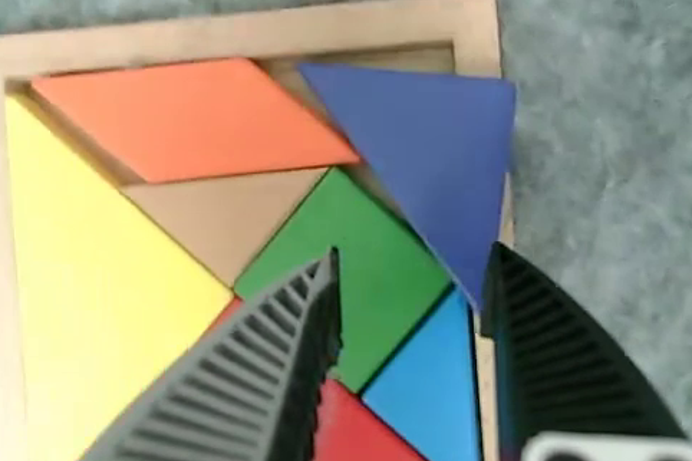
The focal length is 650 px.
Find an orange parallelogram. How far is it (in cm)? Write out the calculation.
Position in the image: (188, 115)
Opposite edges: (189, 62), (201, 177)
Size in the image = √((201 - 189)² + (177 - 62)²) = 116 px
Physical size ≈ 2.5 cm
Depth = focal length × physical size / size in the image = 650 × 2.5 / 116 = 14.0 cm
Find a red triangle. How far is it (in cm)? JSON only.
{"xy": [361, 453], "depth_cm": 14.0}
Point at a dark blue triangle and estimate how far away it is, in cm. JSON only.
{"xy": [425, 144], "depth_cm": 13.9}
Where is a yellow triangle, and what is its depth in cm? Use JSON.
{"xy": [81, 273], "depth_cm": 14.2}
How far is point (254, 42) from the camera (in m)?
0.143
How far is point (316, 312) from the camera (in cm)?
10.7
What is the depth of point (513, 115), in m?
0.140
